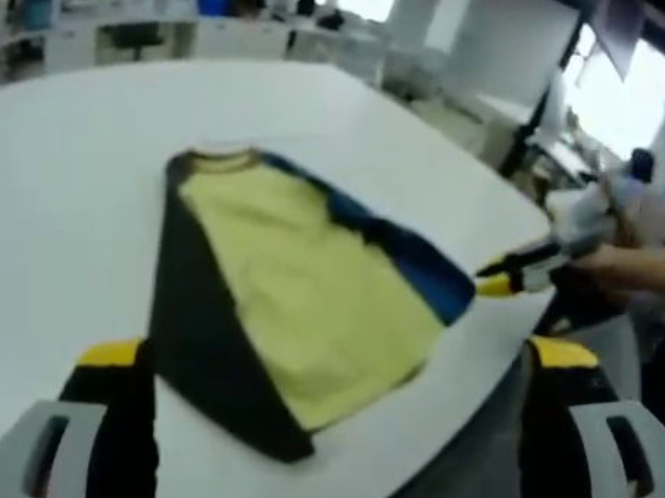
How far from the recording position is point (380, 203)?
21.04 inches

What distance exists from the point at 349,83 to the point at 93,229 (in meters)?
1.026

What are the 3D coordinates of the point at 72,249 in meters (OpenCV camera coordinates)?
(-0.317, 0.012, 0.286)

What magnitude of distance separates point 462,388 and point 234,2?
263.3 centimetres

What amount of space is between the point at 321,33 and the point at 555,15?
3841mm

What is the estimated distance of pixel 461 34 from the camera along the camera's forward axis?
406.9 cm

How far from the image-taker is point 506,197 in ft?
2.354

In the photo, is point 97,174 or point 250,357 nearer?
point 250,357

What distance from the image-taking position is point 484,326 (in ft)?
1.290

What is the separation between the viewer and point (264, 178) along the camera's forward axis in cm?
47.7

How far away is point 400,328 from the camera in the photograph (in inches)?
14.02

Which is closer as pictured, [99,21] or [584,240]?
[584,240]

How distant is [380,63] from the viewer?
2297 millimetres

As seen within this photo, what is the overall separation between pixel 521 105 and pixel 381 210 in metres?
4.858

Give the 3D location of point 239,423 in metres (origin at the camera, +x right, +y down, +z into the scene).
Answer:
(-0.075, 0.146, 0.220)

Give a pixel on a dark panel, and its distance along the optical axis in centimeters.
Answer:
(189,323), 26.4 centimeters

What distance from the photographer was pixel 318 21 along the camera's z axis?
8.301 ft

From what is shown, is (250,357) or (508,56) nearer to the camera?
(250,357)
